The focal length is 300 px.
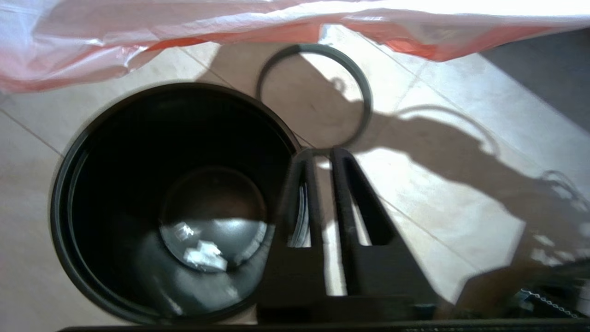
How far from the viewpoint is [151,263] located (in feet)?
1.424

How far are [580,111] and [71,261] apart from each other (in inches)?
43.81

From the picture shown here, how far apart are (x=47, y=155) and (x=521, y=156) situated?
42.71 inches

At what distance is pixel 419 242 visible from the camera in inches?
25.26

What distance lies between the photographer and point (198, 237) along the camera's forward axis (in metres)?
0.544

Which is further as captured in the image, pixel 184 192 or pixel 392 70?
pixel 392 70

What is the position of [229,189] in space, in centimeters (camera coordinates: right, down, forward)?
(-12.5, 3.8, 56.7)

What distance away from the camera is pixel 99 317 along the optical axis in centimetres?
54.5

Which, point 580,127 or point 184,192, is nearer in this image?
point 184,192

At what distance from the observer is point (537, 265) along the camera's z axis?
0.666m

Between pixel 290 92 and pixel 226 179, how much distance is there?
26.4cm

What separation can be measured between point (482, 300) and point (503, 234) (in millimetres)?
158

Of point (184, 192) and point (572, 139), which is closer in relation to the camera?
point (184, 192)

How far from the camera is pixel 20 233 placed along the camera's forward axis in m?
0.573

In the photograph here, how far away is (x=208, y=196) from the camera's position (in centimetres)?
56.3

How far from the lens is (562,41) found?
814 millimetres

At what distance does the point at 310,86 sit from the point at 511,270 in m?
0.611

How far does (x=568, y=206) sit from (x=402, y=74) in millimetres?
516

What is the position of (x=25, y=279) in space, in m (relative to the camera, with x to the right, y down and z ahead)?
(-0.504, 0.204, 0.550)

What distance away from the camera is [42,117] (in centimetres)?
58.9

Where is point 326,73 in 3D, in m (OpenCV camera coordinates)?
(0.074, -0.230, 0.709)
